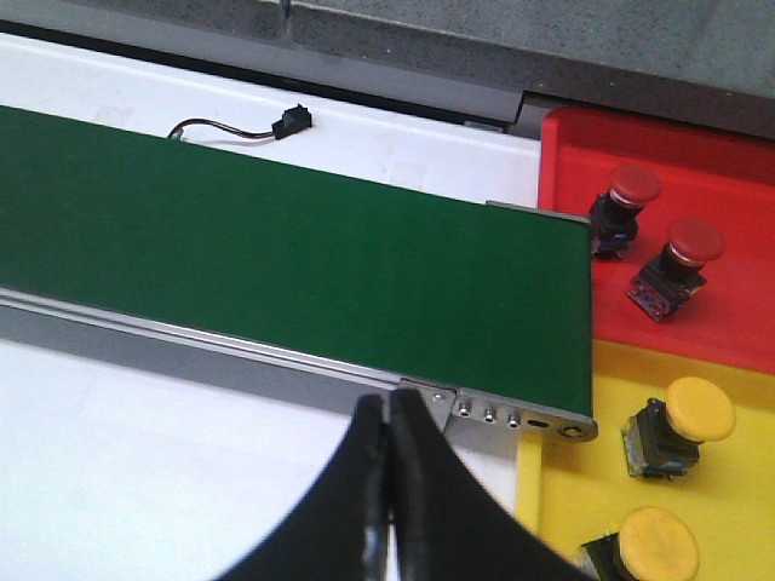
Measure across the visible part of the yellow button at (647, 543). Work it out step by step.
Real size ≈ 3.7 cm
Opposite edges: (619, 543), (695, 543)
Size in the image = 695 − 619 = 76 px
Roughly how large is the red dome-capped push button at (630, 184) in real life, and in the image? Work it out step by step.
Real size ≈ 3.7 cm
Opposite edges: (610, 184), (661, 184)
Size in the image = 661 − 610 = 51 px
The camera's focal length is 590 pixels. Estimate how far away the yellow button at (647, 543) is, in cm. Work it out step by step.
Depth = focal length × real size ÷ size in the image = 590 × 3.7 ÷ 76 = 28.7 cm
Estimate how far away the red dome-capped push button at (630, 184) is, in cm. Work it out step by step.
Depth = focal length × real size ÷ size in the image = 590 × 3.7 ÷ 51 = 42.8 cm
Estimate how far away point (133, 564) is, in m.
0.336
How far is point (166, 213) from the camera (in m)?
0.398
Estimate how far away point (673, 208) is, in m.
0.536
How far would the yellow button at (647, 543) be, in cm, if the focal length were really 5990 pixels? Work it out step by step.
Depth = focal length × real size ÷ size in the image = 5990 × 3.7 ÷ 76 = 291.6 cm
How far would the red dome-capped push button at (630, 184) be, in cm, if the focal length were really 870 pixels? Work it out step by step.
Depth = focal length × real size ÷ size in the image = 870 × 3.7 ÷ 51 = 63.1 cm
